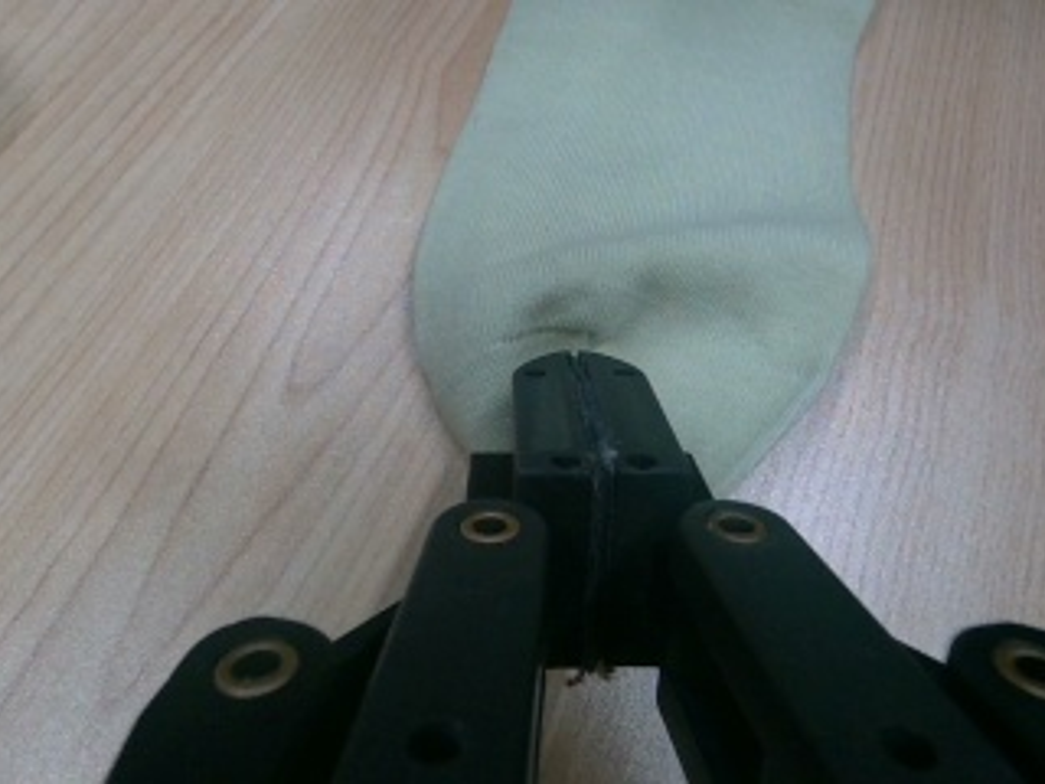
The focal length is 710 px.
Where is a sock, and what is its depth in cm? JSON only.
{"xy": [641, 236], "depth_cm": 11.6}
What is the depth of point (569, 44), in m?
0.155
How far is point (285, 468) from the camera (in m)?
0.112
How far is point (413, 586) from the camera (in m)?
0.063
